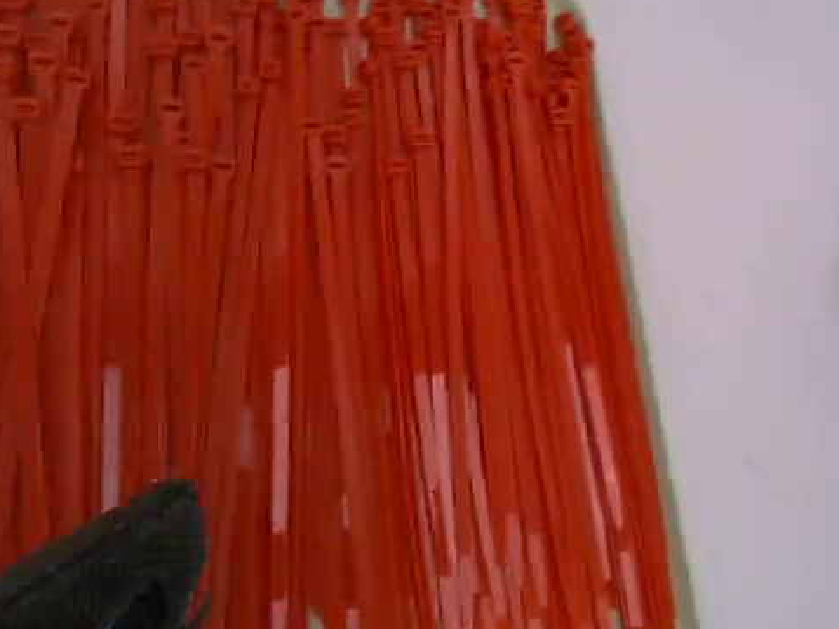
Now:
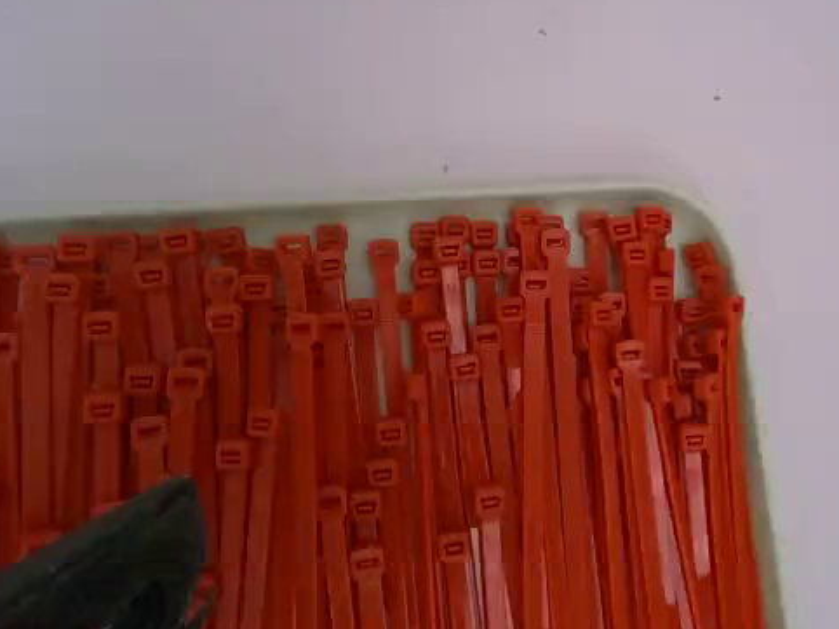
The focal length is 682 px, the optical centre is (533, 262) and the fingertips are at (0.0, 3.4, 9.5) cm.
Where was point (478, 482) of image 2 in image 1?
[414, 129]
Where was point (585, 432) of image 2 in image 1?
[486, 112]
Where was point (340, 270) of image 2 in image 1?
out of view
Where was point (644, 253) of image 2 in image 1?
[527, 9]
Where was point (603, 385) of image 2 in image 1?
[498, 81]
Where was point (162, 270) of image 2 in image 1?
out of view
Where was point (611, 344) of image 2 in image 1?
[503, 58]
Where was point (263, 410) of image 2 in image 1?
[270, 60]
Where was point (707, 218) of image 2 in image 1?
out of view
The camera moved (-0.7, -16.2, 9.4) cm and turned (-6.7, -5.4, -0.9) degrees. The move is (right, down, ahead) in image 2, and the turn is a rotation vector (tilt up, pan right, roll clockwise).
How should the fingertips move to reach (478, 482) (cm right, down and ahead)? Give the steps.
Same point in image 1: (414, 129)
Lens distortion: small
Without the rotation = (414, 129) rotated by (6.7, 5.4, 0.9) degrees = (480, 45)
Parallax in y = 45 - 482 = -437 px
Pixels from centre = 45 - 262 = -217 px
Depth = (focal length × move down - pixels from centre × move ahead) / parallax = (682 × (-16.2) - (-217) × 9.4) / (-437) = (-11048.4 - (-2039.8)) / (-437) = -9008.6 / (-437) = 20.6 cm
Right of the camera = (x - centre x) × depth / focal length = (478 - 533) × 20.6 / 682 = -1.7 cm
Down from the camera = (y - centre y) × depth / focal length = (482 - 262) × 20.6 / 682 = 6.6 cm
Offset = (right, down, depth) - fingertips = (-1.7, 6.6, 20.6) - (0.0, 3.4, 9.5) = (-1.7, 3.2, 11.1) cm
Would closing now pinch that exact spot? no
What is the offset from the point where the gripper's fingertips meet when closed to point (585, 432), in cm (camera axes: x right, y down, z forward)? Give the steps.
Same point in image 1: (486, 112)
Lens distortion: small
Without the rotation = (486, 112) rotated by (6.7, 5.4, 0.9) degrees = (553, 26)
Parallax in y = 26 - 432 = -406 px
Pixels from centre = 26 - 262 = -236 px
Depth = (focal length × move down - pixels from centre × move ahead) / parallax = (682 × (-16.2) - (-236) × 9.4) / (-406) = (-11048.4 - (-2218.4)) / (-406) = -8830 / (-406) = 21.7 cm
Right of the camera = (x - centre x) × depth / focal length = (585 - 533) × 21.7 / 682 = 1.7 cm
Down from the camera = (y - centre y) × depth / focal length = (432 - 262) × 21.7 / 682 = 5.4 cm
Offset = (right, down, depth) - fingertips = (1.7, 5.4, 21.7) - (0.0, 3.4, 9.5) = (1.7, 2.0, 12.2) cm
Would closing now pinch that exact spot? no
